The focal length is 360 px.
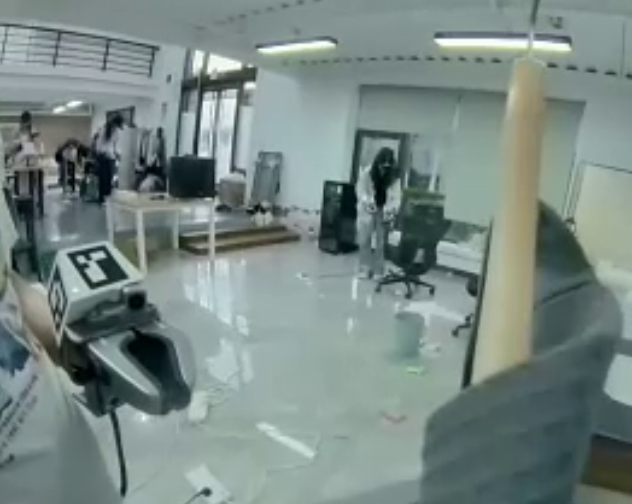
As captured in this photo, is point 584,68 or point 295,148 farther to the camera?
point 295,148

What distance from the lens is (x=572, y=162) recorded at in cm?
338.4

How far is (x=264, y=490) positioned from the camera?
1.464m

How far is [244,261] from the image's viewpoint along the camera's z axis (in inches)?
186.10

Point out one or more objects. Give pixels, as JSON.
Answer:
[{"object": "grey cloth", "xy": [507, 464]}, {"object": "hanger", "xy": [507, 227]}]

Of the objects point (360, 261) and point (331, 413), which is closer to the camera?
point (331, 413)

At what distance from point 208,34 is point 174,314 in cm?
378.1

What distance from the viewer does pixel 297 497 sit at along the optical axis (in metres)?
1.415

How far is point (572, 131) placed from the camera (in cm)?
336.4

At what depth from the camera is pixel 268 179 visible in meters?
6.127

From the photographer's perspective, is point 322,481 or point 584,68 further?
point 584,68

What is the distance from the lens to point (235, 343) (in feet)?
9.078

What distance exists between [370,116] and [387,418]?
166.41 inches

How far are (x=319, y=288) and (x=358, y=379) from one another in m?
1.712

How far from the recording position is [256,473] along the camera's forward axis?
5.133 feet

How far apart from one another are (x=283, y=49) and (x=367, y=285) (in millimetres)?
2848

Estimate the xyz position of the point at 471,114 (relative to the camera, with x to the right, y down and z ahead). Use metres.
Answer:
(1.785, -1.771, 4.153)

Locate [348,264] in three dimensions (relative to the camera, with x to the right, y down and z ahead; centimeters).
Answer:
(40.4, 15.2, 481.2)
